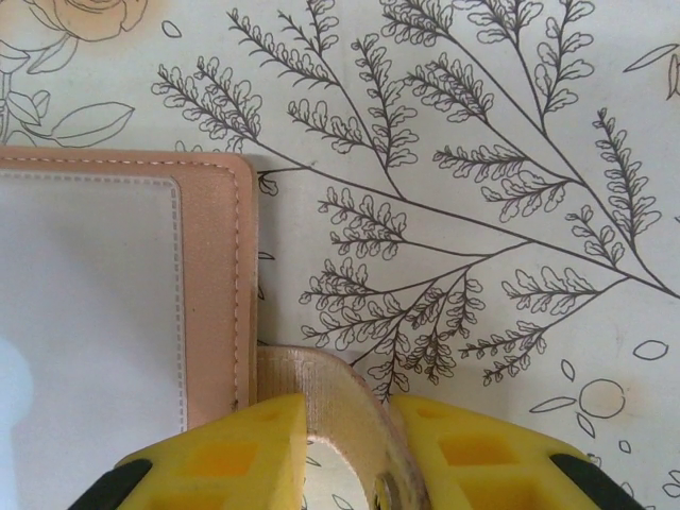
The depth of pixel [418, 191] is 8.5 centimeters.
Pixel [103, 274] sits 8.5 centimeters from the camera.
The distance between the camera and pixel [87, 338] comes out to 8.8 centimeters.
Going straight from pixel [150, 199] to pixel [386, 167] covers 4.8 centimeters.
Along the camera's viewing axis, pixel [32, 21] is 8.9 centimeters out.
